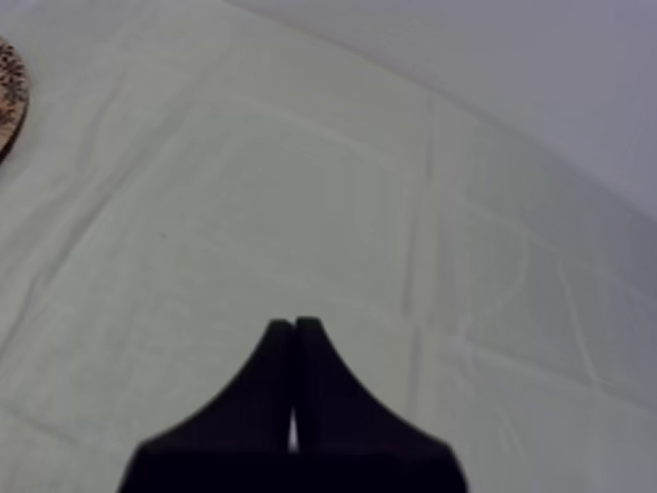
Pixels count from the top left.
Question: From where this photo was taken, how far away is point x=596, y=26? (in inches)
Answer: I'd estimate 20.0 inches.

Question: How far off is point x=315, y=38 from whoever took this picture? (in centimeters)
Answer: Estimated at 59.8 centimeters.

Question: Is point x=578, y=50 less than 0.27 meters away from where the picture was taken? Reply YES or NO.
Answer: NO

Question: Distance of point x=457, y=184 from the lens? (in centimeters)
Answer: That's 49.2 centimeters.

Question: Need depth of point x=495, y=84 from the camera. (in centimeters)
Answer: Close to 58.4 centimeters.

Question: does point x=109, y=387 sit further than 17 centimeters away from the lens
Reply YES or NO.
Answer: YES

